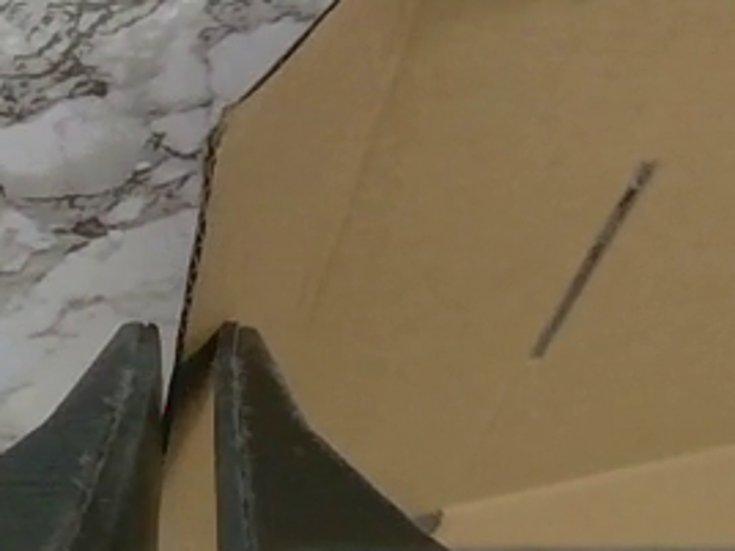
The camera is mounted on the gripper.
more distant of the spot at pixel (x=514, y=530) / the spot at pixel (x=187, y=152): The spot at pixel (x=514, y=530)
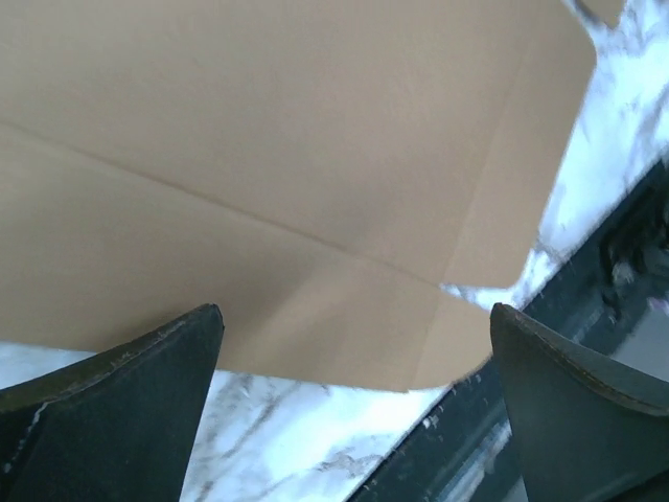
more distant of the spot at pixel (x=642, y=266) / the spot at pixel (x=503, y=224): The spot at pixel (x=642, y=266)
